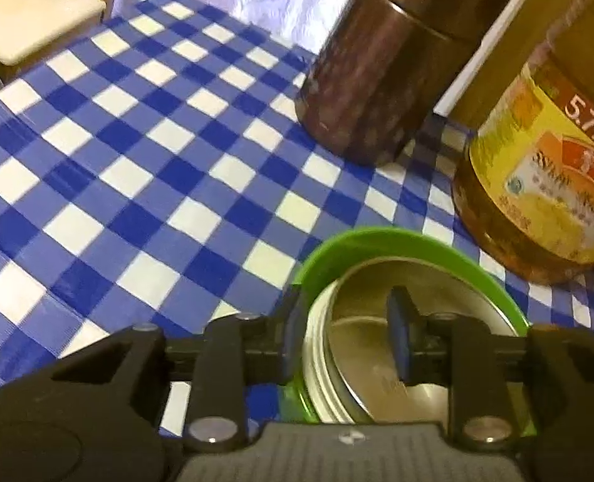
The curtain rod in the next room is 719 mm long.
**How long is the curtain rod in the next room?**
The curtain rod in the next room is 719 mm long.

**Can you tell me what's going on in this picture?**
A dark gripper is positioned over a green bowl with metal bowls nested inside it, on a blue and white checked tablecloth with a dark cylindrical container and a labelled bottle of amber liquid nearby.

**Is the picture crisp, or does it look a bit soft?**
It looks a bit soft, with fine details such as the small label print blurred.

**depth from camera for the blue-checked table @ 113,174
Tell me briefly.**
About 28.6 cm.

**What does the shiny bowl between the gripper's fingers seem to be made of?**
It seems to be made of metal, possibly stainless steel.

